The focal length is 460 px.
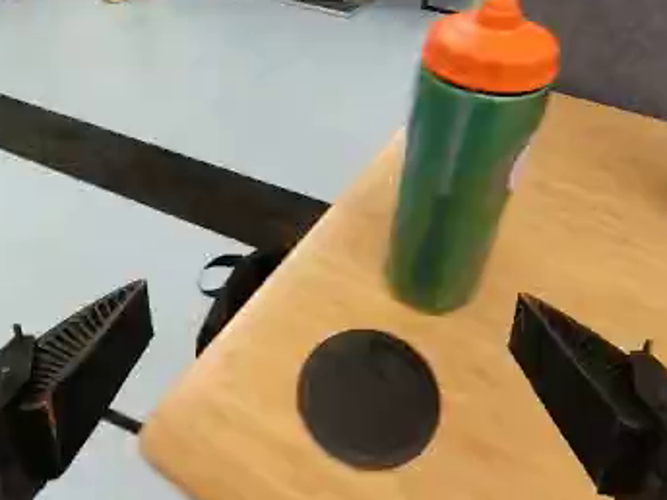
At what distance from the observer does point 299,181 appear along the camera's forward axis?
4.901ft

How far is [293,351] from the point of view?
0.325 m

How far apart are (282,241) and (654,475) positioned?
122.2 cm

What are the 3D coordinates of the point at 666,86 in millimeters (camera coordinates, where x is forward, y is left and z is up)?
(547, -409, 202)

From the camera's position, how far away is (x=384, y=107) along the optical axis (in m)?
1.826

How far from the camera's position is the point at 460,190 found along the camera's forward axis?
0.864 ft

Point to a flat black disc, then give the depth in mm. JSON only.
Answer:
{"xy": [367, 398], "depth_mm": 304}

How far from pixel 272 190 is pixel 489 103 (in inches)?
49.95

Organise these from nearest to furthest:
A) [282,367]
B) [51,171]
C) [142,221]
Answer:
[282,367] → [142,221] → [51,171]

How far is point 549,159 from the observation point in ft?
1.615

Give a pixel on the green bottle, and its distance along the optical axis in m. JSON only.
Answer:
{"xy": [452, 161], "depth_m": 0.250}

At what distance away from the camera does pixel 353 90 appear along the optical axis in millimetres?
1919

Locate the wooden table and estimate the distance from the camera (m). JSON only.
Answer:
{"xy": [621, 274], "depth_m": 0.386}

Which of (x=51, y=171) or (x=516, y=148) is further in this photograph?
(x=51, y=171)

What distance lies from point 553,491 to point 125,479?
854 mm

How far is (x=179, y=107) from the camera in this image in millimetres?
1786

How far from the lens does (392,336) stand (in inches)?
13.13

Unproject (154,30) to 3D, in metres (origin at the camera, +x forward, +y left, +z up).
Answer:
(2.297, 0.940, 1.156)

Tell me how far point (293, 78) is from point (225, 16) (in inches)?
33.47

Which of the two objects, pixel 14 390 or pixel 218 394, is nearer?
pixel 14 390
